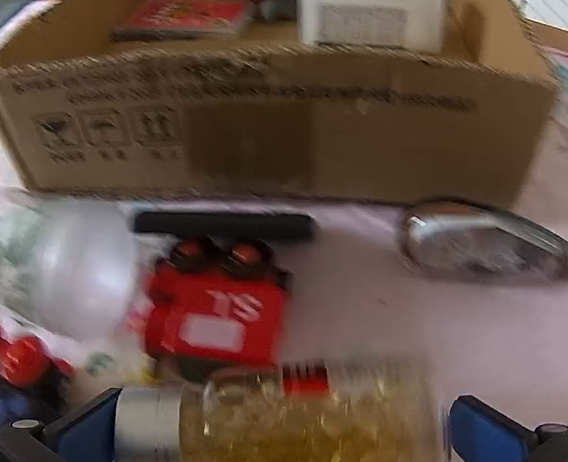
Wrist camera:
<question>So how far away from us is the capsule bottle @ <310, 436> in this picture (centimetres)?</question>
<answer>10.0</answer>
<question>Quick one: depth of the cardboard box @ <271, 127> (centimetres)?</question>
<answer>19.6</answer>
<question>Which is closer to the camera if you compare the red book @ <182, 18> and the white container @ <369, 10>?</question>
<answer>white container</answer>
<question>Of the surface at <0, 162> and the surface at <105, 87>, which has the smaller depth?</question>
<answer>surface at <105, 87></answer>
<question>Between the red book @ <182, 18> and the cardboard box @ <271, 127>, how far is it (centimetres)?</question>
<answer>17.2</answer>
